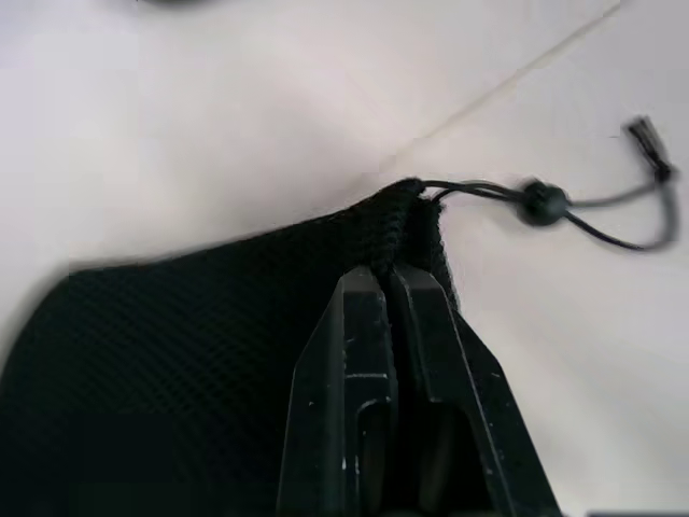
* **the black drawstring pouch at (215, 323)/pixel (474, 100) closer to camera:** The black drawstring pouch at (215, 323)
* **pixel (425, 460) distance from lens:** 6.1 centimetres
* **pixel (126, 346) depth (from camera):** 12.7 centimetres
* **pixel (388, 259) depth from viewpoint:** 9.0 centimetres
* **which farther pixel (389, 343) vs pixel (402, 157):** Pixel (402, 157)
* **distance between the black drawstring pouch at (215, 323) and pixel (516, 215):** 11.2 centimetres
